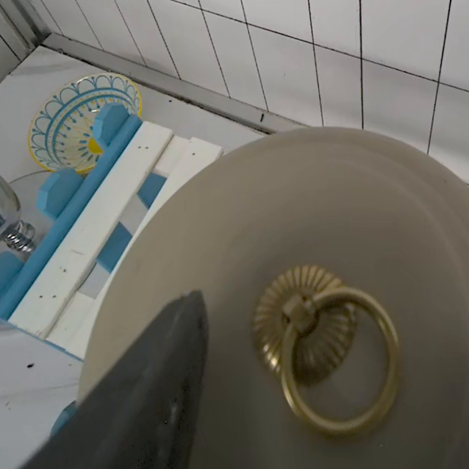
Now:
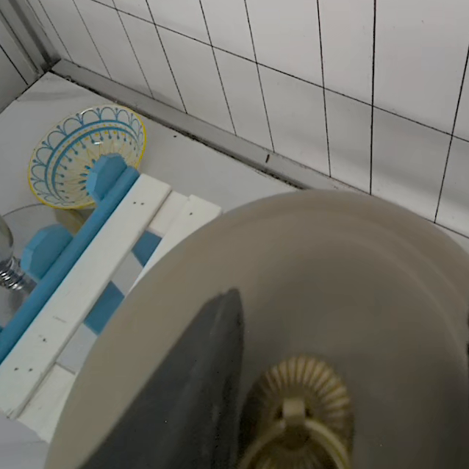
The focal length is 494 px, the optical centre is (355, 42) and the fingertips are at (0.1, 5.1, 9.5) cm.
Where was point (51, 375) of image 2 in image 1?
[73, 300]
